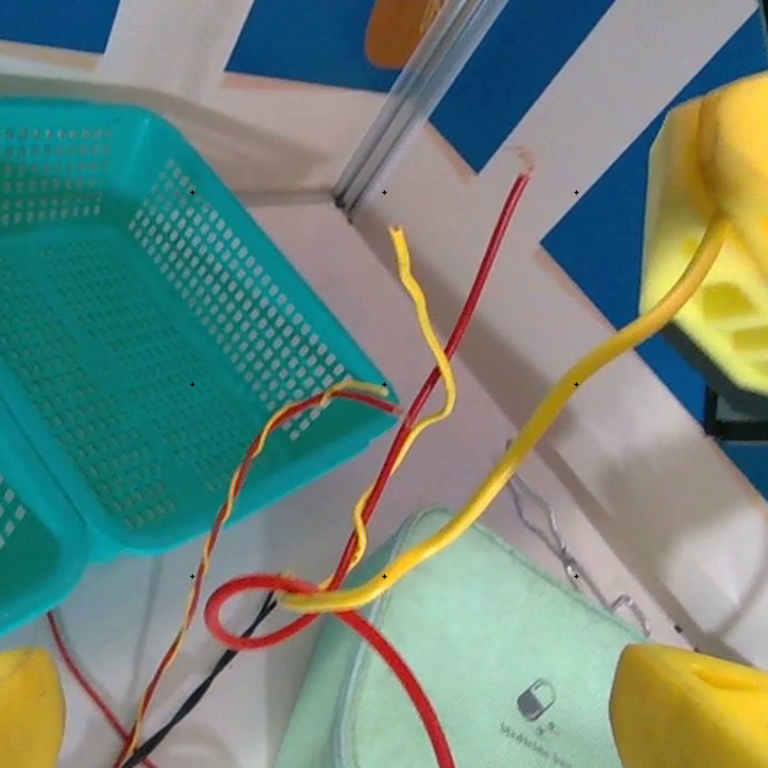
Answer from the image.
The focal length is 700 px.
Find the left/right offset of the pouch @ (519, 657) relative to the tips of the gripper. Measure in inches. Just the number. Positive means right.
4.9
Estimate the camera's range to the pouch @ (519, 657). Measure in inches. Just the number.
18.0
